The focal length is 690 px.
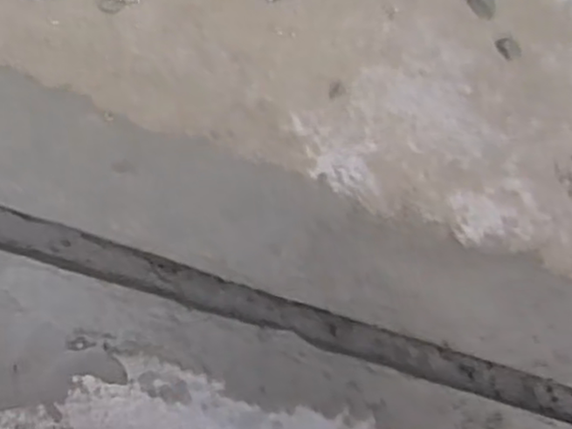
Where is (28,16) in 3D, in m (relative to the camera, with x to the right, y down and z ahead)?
(-0.169, -0.130, 0.422)

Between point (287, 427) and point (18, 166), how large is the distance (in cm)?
25.0

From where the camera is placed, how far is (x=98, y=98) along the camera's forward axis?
0.44 metres

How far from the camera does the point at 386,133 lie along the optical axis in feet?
1.59

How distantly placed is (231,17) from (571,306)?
1.032 ft

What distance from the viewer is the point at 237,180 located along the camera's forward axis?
0.46 meters

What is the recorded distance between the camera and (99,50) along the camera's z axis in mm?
437

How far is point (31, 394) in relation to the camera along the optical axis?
1.459ft

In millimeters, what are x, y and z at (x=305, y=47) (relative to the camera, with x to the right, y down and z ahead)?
(13, -116, 468)

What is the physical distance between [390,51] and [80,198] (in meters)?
0.23

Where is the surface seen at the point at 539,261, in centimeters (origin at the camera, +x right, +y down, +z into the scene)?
(17.6, 2.9, 52.0)

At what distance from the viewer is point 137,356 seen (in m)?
0.46

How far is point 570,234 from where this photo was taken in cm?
52.4

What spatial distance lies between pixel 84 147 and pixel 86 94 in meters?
0.04

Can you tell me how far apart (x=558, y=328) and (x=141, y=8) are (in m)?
0.37

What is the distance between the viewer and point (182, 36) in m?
0.45

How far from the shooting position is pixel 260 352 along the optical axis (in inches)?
18.96

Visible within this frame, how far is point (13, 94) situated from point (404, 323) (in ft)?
1.00
